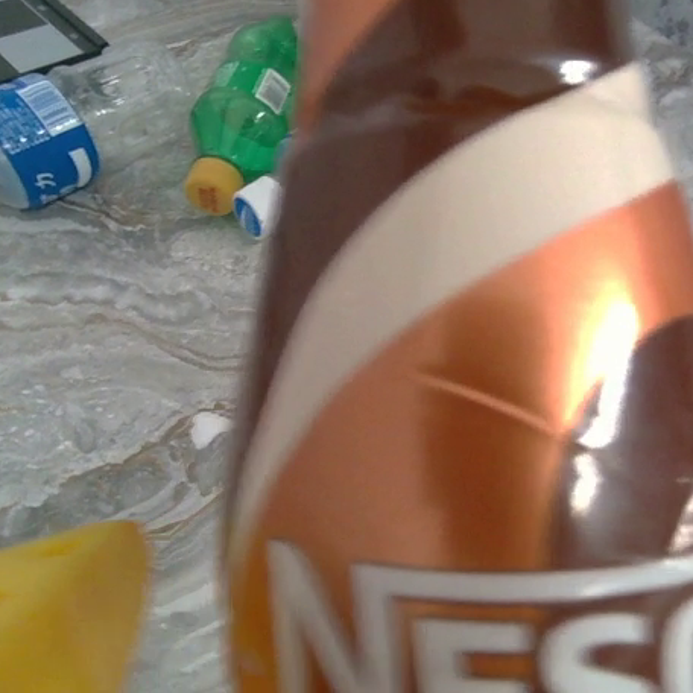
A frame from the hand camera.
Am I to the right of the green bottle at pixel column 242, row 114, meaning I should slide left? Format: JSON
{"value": true}
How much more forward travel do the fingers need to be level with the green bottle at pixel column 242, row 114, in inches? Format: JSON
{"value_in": 11.8}
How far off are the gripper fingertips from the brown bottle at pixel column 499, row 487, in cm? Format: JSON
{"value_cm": 4.2}
